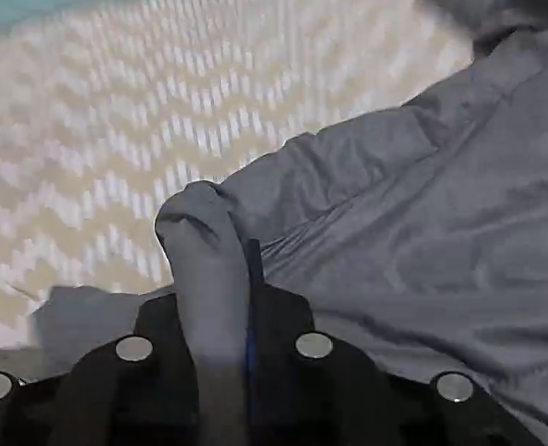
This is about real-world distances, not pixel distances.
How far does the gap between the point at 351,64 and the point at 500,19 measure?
117 mm

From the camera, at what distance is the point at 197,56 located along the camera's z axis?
27.6cm

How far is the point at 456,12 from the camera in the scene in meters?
0.30

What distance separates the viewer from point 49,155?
0.24m

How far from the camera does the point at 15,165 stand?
0.769ft

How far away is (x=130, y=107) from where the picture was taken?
0.26 m

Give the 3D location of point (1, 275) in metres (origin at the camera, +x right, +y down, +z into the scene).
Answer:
(-0.135, 0.031, 0.200)

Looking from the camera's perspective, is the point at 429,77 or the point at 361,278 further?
the point at 429,77

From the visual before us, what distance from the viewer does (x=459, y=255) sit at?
0.621 ft

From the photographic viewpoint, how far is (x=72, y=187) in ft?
0.76

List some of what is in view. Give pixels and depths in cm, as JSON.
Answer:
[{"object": "bed", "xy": [89, 117], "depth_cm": 25.3}]

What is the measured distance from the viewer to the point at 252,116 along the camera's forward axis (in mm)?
252

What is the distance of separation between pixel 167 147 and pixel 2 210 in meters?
0.10

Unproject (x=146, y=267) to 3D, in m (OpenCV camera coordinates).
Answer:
(-0.059, 0.022, 0.209)

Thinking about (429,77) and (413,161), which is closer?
(413,161)

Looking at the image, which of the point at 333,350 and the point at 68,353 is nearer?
the point at 333,350

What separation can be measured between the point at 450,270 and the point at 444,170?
0.05 meters

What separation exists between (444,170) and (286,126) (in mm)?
91
